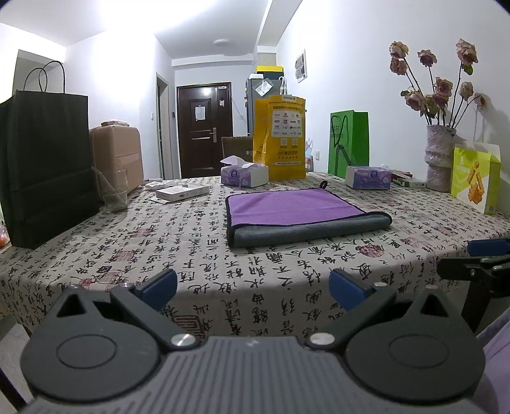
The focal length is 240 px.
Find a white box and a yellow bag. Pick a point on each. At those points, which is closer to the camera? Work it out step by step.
White box: at (176, 193), depth ~ 61.7 cm
Yellow bag: at (279, 130), depth ~ 77.8 cm
Comparison: 61.7 < 77.8
Answer: white box
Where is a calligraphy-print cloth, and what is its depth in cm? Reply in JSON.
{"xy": [268, 289], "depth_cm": 25.7}
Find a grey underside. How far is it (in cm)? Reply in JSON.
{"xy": [248, 236], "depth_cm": 34.8}
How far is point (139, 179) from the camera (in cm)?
81.8
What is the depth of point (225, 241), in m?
0.373
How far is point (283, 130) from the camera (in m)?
0.781
